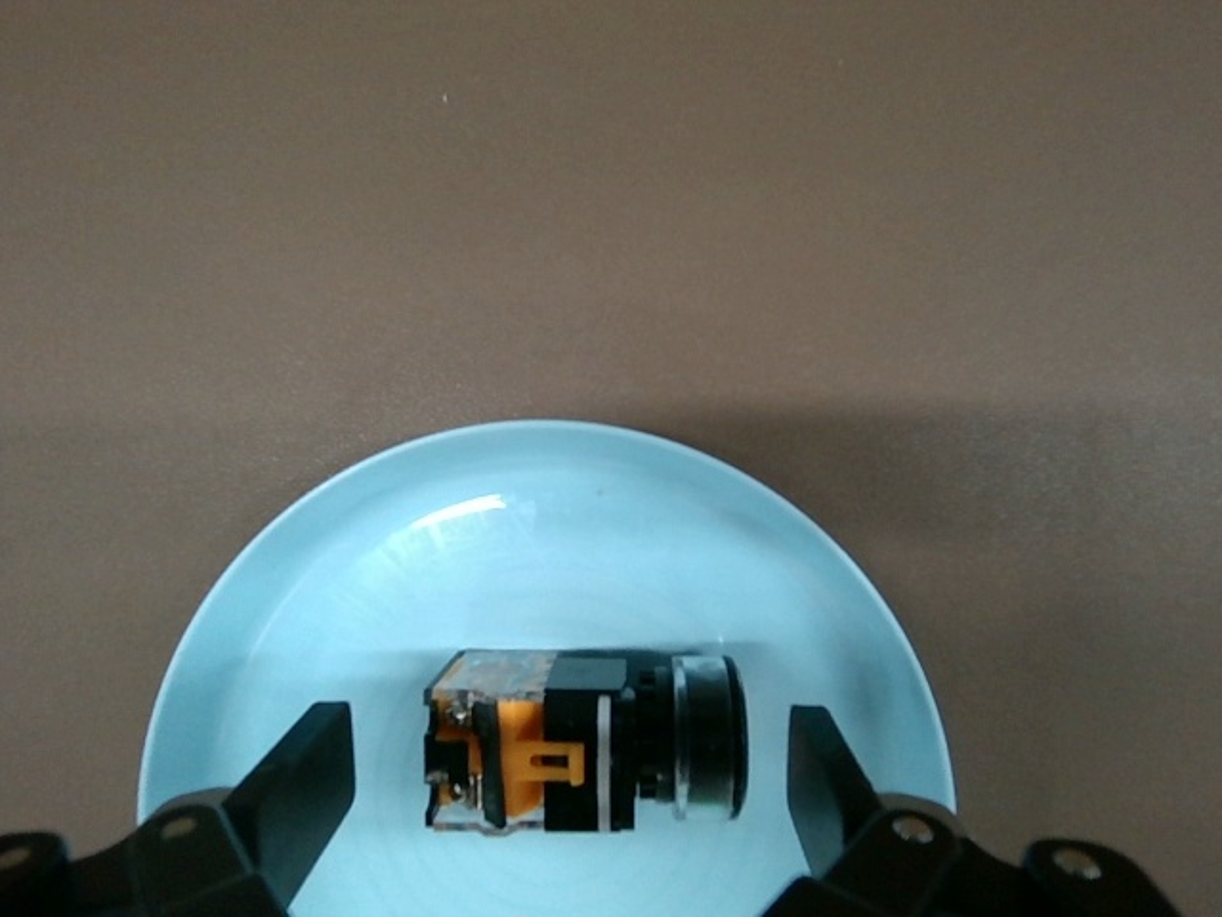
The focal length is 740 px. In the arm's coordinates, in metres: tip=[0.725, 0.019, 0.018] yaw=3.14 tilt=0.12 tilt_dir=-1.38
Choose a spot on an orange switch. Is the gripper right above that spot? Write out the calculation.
Orange switch: pixel (571, 746)
Spot straight below the gripper: (570, 746)
Gap right in the image ≈ 0.001 m
Gap up in the image ≈ 0.005 m
Image right, in the arm's axes = (cos(yaw), sin(yaw)) = (cos(3.14), sin(3.14)) = (-1.000, 0.002)
Image up, in the arm's axes = (-sin(yaw), cos(yaw)) = (-0.002, -1.000)
Move = gap right × image right + gap up × image up = 0.001 × (-1.000, 0.002) + 0.005 × (-0.002, -1.000) = (-0.001, -0.005) m
New position = tip + move = (0.725, 0.019) + (-0.001, -0.005) = (0.724, 0.014) m
Length of the move = √((-0.001)² + (-0.005)²) = 0.005 m
Lined up (within 0.02 m)? 0.005 < 0.02, so yes
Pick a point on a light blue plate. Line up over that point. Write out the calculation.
Light blue plate: pixel (533, 516)
Spot straight below the gripper: (570, 746)
Gap right in the image ≈ -0.009 m
Gap up in the image ≈ 0.051 m
Image right, in the arm's axes = (cos(yaw), sin(yaw)) = (cos(3.14), sin(3.14)) = (-1.000, 0.002)
Image up, in the arm's axes = (-sin(yaw), cos(yaw)) = (-0.002, -1.000)
Move = gap right × image right + gap up × image up = -0.009 × (-1.000, 0.002) + 0.051 × (-0.002, -1.000) = (0.009, -0.051) m
New position = tip + move = (0.725, 0.019) + (0.009, -0.051) = (0.734, -0.032) m
Length of the move = √(0.009² + (-0.051)²) = 0.052 m
Already lined up (within 0.02 m)? 0.052 ≥ 0.02, so no
